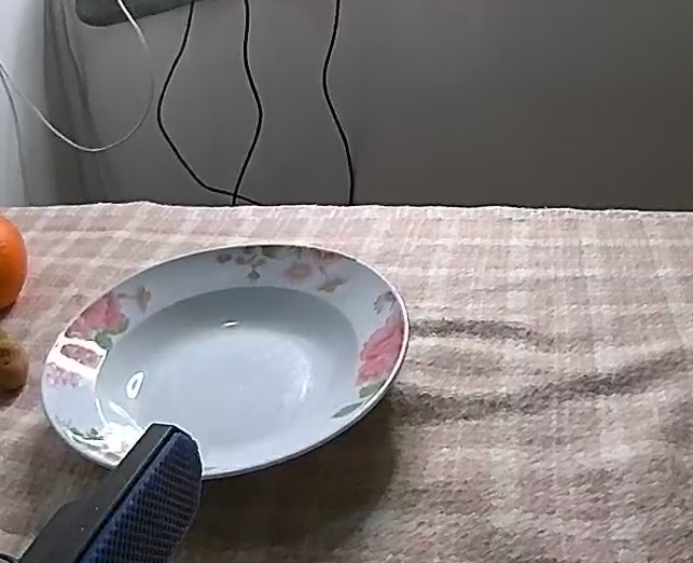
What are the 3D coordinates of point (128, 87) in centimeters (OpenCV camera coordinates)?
(-27.6, -23.1, 76.7)

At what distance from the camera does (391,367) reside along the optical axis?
0.907 ft

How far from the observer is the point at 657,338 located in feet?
1.035

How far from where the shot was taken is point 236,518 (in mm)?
250

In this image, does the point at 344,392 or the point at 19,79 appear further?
the point at 19,79

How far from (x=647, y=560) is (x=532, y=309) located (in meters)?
0.173

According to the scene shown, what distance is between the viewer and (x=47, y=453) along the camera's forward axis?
290 mm

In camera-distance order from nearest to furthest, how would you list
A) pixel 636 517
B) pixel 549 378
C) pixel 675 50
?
pixel 636 517 < pixel 549 378 < pixel 675 50

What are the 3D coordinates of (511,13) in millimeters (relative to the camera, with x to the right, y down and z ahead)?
(166, -281, 640)

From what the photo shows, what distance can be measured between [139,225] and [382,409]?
0.286m

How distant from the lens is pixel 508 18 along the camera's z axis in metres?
0.643

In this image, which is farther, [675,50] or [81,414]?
[675,50]

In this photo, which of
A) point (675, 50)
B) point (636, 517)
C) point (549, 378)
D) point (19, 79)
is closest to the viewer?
point (636, 517)

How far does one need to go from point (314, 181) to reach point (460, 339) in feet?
1.570

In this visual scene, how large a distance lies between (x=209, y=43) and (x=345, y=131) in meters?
0.187

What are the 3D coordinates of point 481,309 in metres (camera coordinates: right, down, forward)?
(0.074, 0.015, 0.360)

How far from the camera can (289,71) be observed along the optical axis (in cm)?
71.1

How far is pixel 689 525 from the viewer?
0.213 metres

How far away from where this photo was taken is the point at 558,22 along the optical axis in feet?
2.078

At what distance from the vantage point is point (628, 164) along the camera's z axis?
0.697 meters

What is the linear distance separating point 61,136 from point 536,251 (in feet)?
2.154

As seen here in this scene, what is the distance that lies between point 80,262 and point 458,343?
0.929 ft
